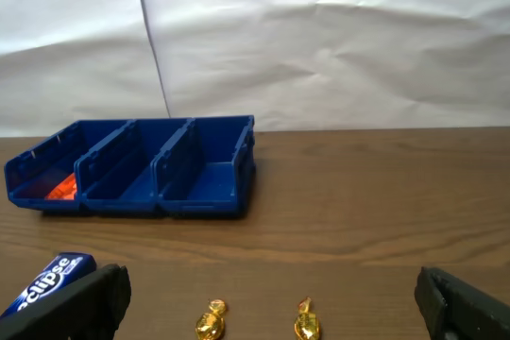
After rotating the photo 90 degrees clockwise, is the blue pack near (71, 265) higher or lower than the gold candy near (209, 324)? higher
Suppose a pointer is wrongly resting on the gold candy near (209, 324) instead of the blue pack. To fix it, should it slide left or right in the picture? left
